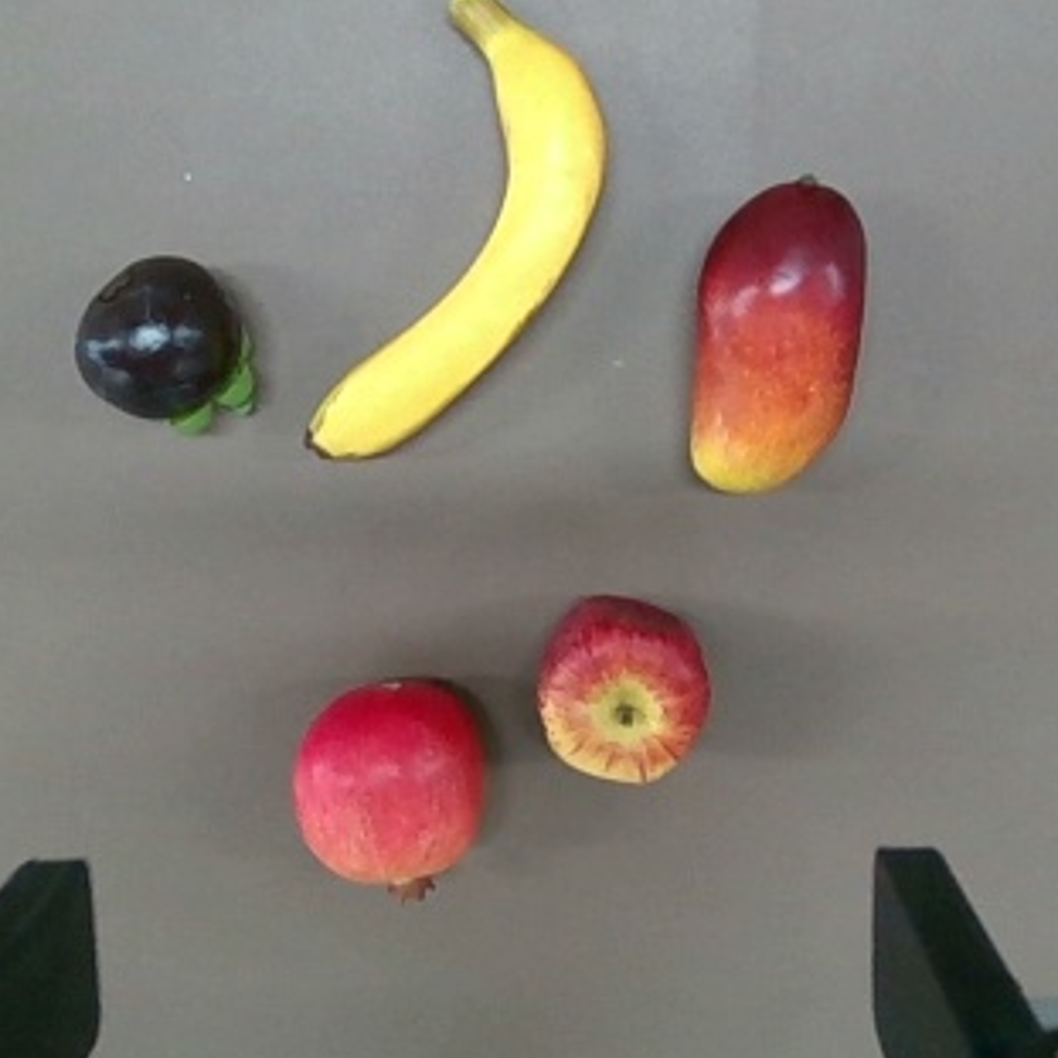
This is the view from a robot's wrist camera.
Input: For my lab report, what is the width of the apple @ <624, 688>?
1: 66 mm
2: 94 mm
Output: 1
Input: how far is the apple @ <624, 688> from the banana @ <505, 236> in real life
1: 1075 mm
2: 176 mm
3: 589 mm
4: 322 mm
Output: 2
